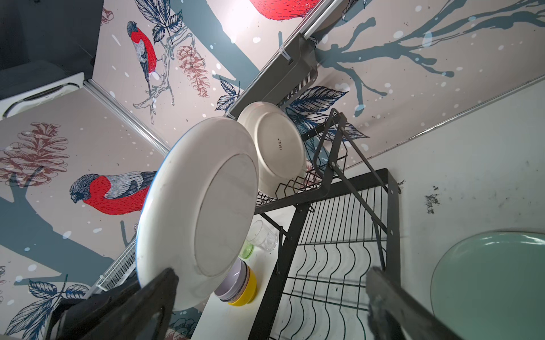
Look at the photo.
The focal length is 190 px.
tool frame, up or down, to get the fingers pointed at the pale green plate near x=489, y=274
You'd move down.
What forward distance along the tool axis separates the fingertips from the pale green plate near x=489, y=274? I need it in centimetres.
11.0 cm more.
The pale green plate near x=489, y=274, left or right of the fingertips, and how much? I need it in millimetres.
Estimate: 306 mm to the right.
